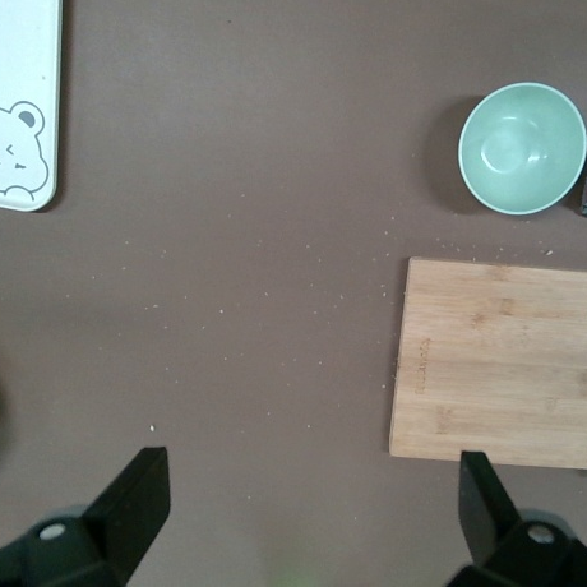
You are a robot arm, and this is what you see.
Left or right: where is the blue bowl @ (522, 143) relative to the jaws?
Right
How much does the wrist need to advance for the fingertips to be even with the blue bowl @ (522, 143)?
348 millimetres
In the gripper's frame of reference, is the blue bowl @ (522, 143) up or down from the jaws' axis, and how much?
160 millimetres up
